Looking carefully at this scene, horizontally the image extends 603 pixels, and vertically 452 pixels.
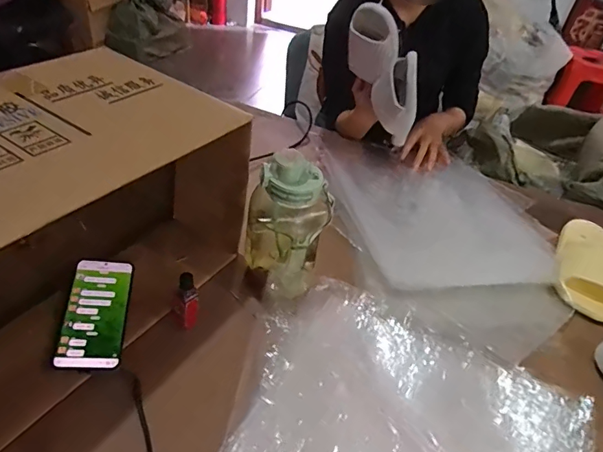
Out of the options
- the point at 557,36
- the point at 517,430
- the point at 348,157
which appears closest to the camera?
the point at 517,430

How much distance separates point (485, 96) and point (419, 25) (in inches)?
55.46

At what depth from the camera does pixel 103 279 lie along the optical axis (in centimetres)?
59.4

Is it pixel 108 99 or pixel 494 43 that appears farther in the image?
pixel 494 43

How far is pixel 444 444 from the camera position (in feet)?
1.668

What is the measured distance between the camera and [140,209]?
2.122ft

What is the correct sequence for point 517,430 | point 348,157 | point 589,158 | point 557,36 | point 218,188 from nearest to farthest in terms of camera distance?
point 517,430
point 218,188
point 348,157
point 589,158
point 557,36

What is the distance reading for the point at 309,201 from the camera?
577 millimetres

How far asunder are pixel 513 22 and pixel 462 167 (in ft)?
5.330

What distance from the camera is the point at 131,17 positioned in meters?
2.488

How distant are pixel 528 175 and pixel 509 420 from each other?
69.3 centimetres

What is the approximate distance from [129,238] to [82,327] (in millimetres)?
162

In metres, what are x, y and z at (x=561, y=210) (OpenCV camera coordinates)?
(0.539, -0.033, 0.960)

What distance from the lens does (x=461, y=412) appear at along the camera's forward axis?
1.751 ft

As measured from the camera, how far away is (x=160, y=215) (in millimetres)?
690

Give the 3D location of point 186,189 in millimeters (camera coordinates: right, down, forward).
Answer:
(-175, -55, 681)

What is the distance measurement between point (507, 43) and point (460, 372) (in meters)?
2.088

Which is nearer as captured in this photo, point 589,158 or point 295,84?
point 589,158

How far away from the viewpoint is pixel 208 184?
0.681 metres

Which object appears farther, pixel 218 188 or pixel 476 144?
pixel 476 144

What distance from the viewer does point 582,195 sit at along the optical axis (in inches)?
40.01

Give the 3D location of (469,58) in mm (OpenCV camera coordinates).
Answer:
(407, -407, 1116)

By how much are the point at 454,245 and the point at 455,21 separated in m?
0.580
